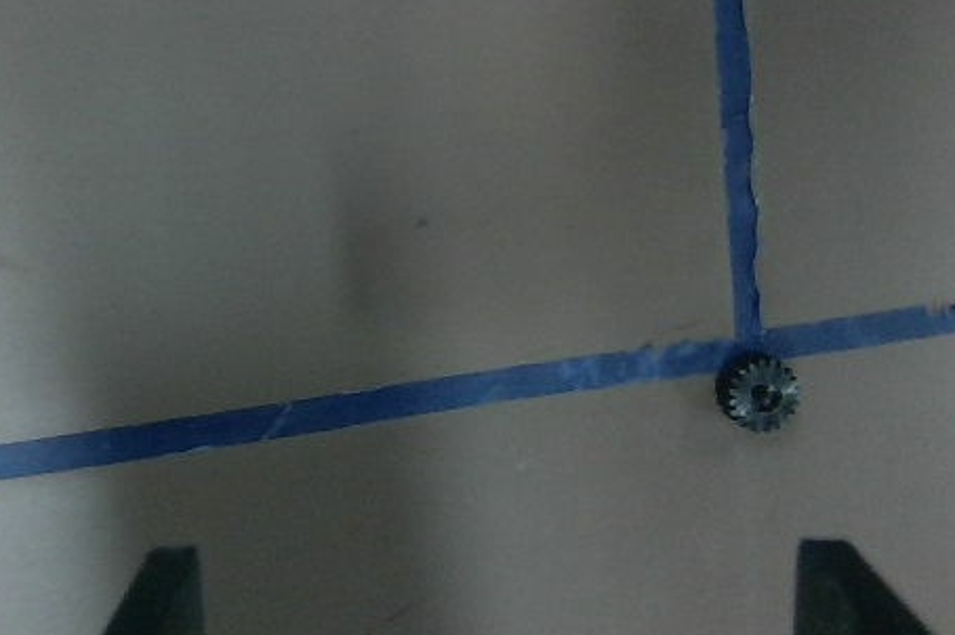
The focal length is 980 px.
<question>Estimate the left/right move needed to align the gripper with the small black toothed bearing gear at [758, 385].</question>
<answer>8.3 cm right to line up with the small black toothed bearing gear at [758, 385].</answer>
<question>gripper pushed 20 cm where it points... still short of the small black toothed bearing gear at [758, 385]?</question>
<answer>nope</answer>
